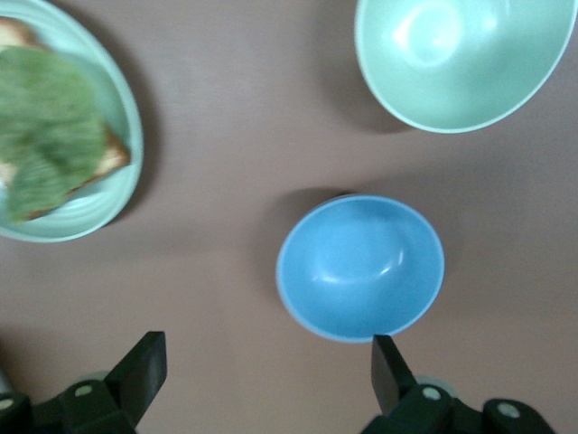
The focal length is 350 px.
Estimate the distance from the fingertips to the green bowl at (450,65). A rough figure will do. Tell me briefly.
Distance is 247 millimetres.
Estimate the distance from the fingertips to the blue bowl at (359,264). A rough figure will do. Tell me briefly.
Distance is 189 millimetres.
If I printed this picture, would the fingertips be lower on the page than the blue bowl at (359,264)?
Yes.
